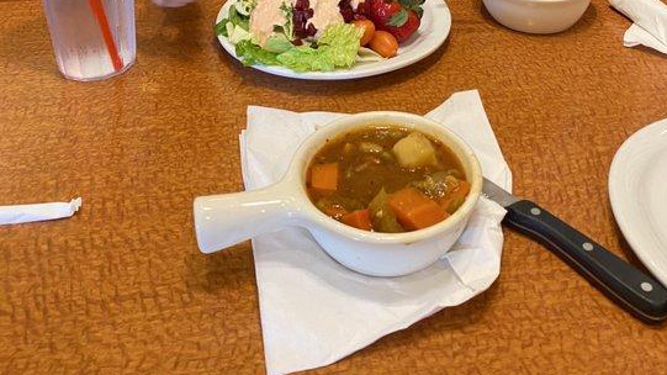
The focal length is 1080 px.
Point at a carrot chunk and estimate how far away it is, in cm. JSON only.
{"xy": [416, 209], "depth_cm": 68.5}
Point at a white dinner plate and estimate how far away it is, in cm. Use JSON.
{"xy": [406, 52], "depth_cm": 93.3}
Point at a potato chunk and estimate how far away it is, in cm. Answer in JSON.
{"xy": [414, 151], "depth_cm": 73.7}
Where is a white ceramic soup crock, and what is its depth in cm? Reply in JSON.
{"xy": [321, 226], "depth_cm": 67.2}
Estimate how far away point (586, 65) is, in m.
0.94
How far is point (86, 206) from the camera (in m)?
0.76
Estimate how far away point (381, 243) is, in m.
0.66
